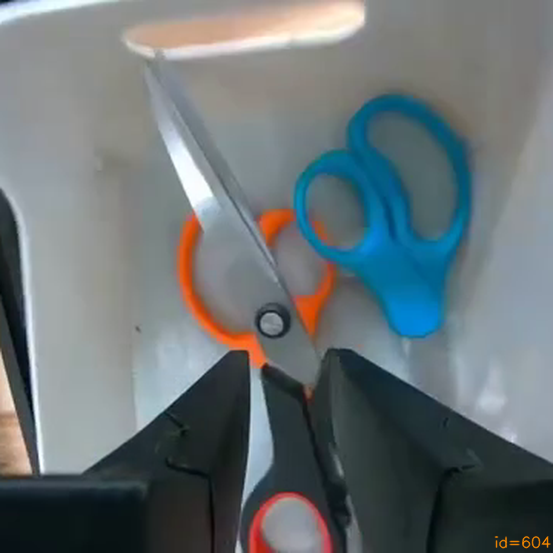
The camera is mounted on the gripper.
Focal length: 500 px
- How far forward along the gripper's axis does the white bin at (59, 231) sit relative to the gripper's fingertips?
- 5.5 centimetres
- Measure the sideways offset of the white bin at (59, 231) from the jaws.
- 6.9 centimetres left
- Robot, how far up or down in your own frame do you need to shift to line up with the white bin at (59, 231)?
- 1.7 centimetres up
